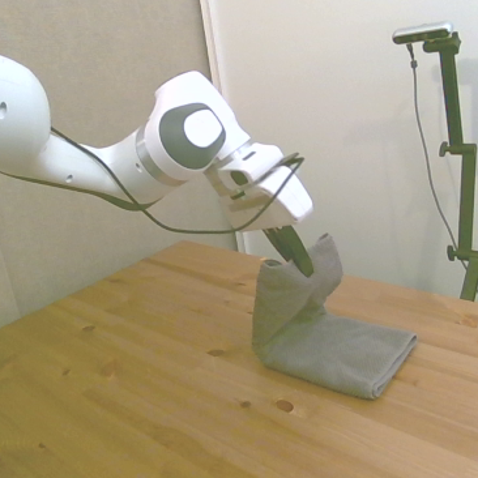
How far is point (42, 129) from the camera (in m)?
0.514
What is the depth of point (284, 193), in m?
0.676
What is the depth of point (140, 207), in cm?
71.6
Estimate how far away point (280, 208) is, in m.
0.698
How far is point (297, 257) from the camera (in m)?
0.768
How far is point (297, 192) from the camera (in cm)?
68.3
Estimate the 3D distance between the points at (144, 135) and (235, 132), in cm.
13.6
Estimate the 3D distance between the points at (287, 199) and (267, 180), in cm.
3.6
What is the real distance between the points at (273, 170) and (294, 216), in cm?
6.8
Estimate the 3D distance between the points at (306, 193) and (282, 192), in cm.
3.5
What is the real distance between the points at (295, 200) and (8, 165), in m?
0.342
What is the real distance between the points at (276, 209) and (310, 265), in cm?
12.7
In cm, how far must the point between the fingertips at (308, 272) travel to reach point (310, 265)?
1.4
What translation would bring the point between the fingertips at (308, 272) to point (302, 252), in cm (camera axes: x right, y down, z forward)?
-1.1, -3.2, -1.6
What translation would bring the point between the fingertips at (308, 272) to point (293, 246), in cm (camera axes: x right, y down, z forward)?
-2.6, -4.3, -2.5
